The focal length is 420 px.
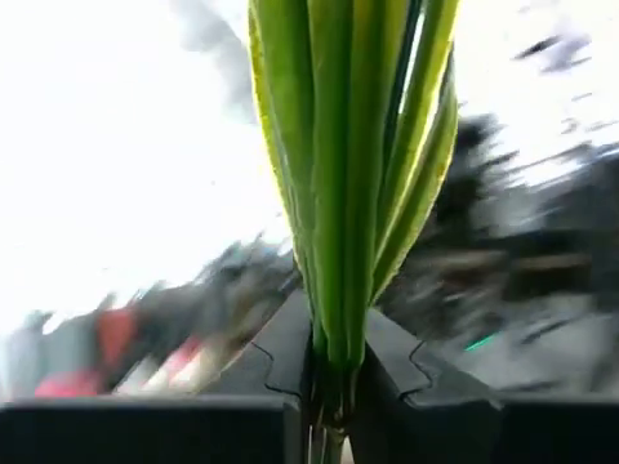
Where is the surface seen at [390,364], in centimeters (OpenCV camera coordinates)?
(1.3, 2.2, 7.1)

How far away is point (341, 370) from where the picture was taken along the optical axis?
0.256 feet

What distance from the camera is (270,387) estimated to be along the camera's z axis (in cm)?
6.0

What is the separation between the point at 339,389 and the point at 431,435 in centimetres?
2.6

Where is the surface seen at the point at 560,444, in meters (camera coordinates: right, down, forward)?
(0.022, 0.018, 0.037)

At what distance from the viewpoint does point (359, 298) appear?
7.3cm

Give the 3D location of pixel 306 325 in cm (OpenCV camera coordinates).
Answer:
(-0.1, 1.8, 8.2)

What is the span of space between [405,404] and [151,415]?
0.041m

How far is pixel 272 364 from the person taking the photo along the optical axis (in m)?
0.067

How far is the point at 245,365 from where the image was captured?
0.067 m

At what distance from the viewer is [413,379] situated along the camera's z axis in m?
0.065

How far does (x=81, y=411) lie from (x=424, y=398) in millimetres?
45

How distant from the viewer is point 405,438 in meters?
0.064

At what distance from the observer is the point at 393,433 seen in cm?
6.8

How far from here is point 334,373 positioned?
78 mm

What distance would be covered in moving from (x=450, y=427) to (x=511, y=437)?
1.2 centimetres
